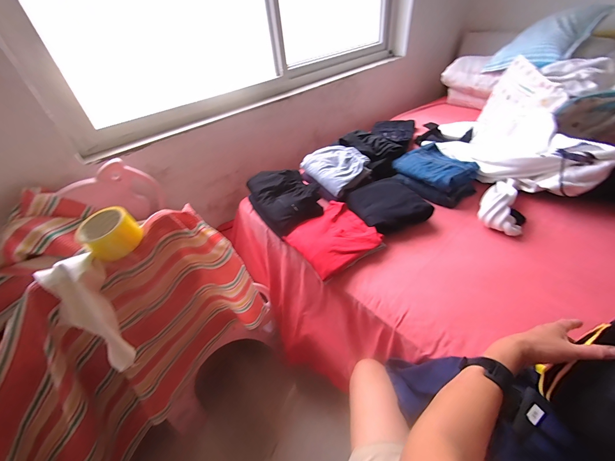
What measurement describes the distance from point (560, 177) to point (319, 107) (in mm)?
963

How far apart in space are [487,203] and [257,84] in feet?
3.375

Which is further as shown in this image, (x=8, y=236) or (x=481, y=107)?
(x=481, y=107)

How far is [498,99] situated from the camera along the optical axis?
1185 millimetres

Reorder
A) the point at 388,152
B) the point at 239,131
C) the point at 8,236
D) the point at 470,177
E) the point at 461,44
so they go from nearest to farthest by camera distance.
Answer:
the point at 8,236 < the point at 470,177 < the point at 388,152 < the point at 239,131 < the point at 461,44

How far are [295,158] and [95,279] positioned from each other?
1.027 metres

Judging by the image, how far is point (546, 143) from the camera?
95.9 centimetres

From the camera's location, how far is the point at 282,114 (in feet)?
4.063

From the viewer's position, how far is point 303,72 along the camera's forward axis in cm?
128.8

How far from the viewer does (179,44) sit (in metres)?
1.022

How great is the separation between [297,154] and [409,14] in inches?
40.29

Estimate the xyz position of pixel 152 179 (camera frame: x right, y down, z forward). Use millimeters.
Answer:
(-517, -171, 902)

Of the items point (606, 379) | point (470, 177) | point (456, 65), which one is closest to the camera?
point (606, 379)

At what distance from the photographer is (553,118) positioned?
938 mm

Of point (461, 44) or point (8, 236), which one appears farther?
point (461, 44)

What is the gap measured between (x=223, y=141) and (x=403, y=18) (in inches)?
48.72

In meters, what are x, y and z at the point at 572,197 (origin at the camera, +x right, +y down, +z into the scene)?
(0.836, -0.103, 0.854)

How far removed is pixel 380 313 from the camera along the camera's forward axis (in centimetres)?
66.2

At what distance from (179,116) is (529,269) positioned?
1.250 metres

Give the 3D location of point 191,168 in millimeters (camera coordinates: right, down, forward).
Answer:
(-475, -256, 1111)

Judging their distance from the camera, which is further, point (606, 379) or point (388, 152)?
point (388, 152)

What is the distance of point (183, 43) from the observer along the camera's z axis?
3.374 feet

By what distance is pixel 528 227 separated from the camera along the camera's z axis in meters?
0.793
